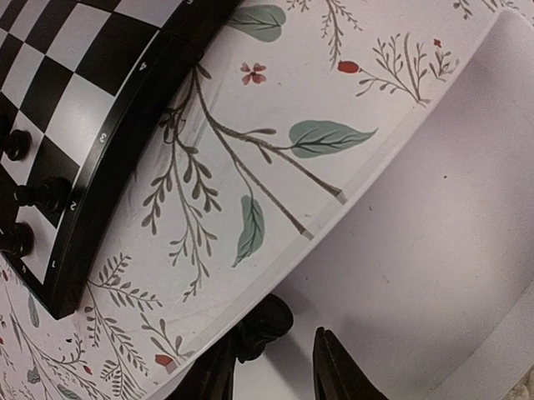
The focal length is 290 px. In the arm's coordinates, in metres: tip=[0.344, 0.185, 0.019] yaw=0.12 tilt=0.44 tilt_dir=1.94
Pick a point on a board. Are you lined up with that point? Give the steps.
Board: at (93, 70)
Where the gripper would land: (273, 338)
Gap right in the image ≈ -0.074 m
Gap up in the image ≈ 0.109 m
Image right, in the arm's axes = (cos(yaw), sin(yaw)) = (cos(0.12), sin(0.12)) = (0.993, 0.120)
Image up, in the arm's axes = (-sin(yaw), cos(yaw)) = (-0.120, 0.993)
Move = gap right × image right + gap up × image up = -0.074 × (0.993, 0.120) + 0.109 × (-0.120, 0.993) = (-0.087, 0.099) m
New position = tip + move = (0.344, 0.185) + (-0.087, 0.099) = (0.257, 0.284) m
Length of the move = √((-0.087)² + 0.099²) = 0.132 m
Lined up (within 0.02 m)? 0.132 ≥ 0.02, so no
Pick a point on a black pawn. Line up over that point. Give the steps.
Black pawn: at (51, 195)
Where the gripper would land: (273, 338)
Gap right in the image ≈ -0.089 m
Gap up in the image ≈ 0.055 m
Image right, in the arm's axes = (cos(yaw), sin(yaw)) = (cos(0.12), sin(0.12)) = (0.993, 0.120)
Image up, in the arm's axes = (-sin(yaw), cos(yaw)) = (-0.120, 0.993)
Move = gap right × image right + gap up × image up = -0.089 × (0.993, 0.120) + 0.055 × (-0.120, 0.993) = (-0.095, 0.044) m
New position = tip + move = (0.344, 0.185) + (-0.095, 0.044) = (0.249, 0.229) m
Length of the move = √((-0.095)² + 0.044²) = 0.105 m
Lined up already (within 0.02 m)? 0.105 ≥ 0.02, so no
